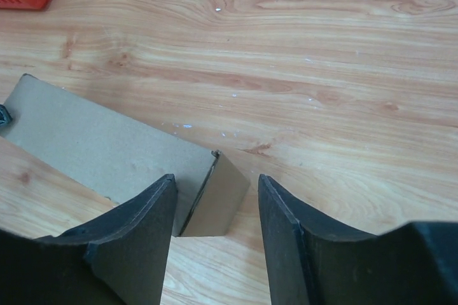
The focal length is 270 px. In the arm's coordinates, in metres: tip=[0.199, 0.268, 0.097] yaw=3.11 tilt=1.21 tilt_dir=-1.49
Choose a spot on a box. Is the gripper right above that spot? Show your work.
Box: pixel (107, 150)
Where the gripper would land: (206, 184)
Offset right in the picture ≈ -0.061 m
Offset up in the picture ≈ 0.022 m
Picture right, in the arm's axes = (cos(yaw), sin(yaw)) = (cos(3.11), sin(3.11)) = (-1.000, 0.032)
Picture up, in the arm's axes = (-sin(yaw), cos(yaw)) = (-0.032, -1.000)
Move = offset right * picture right + offset up * picture up = -0.061 * (-1.000, 0.032) + 0.022 * (-0.032, -1.000) = (0.060, -0.024) m
New position = tip + move = (0.199, 0.268) + (0.060, -0.024) = (0.259, 0.244) m
Distance to move = sqrt(0.060^2 + (-0.024)^2) = 0.065 m
Lined up (within 0.02 m)? 0.065 >= 0.02, so no
